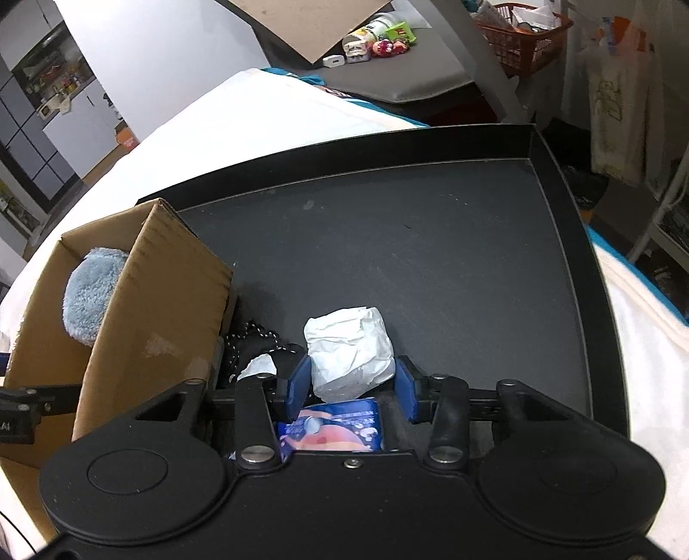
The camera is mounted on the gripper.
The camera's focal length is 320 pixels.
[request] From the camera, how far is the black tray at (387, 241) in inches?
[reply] 8.6
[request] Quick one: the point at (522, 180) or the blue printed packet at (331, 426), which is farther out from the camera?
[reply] point at (522, 180)
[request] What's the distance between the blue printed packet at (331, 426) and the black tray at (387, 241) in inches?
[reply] 5.1
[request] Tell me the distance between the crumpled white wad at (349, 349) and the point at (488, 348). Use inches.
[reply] 3.2
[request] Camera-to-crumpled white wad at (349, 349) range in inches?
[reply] 5.4
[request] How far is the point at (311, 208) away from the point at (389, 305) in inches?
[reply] 4.4
